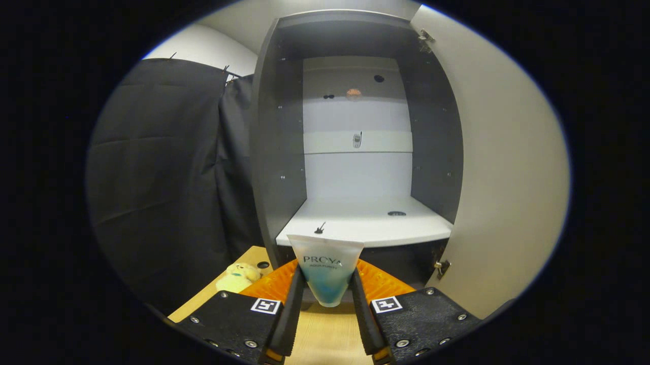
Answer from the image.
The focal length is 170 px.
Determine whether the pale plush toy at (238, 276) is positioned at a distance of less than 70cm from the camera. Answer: yes
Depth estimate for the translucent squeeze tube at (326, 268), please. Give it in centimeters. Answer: I'd say 10.3cm.
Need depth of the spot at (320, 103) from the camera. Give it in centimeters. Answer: Somewhere near 44.2cm.
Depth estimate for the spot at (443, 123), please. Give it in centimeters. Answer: Its depth is about 25.2cm.
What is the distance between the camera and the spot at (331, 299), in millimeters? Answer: About 124mm from the camera.
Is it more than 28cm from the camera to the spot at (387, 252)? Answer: yes
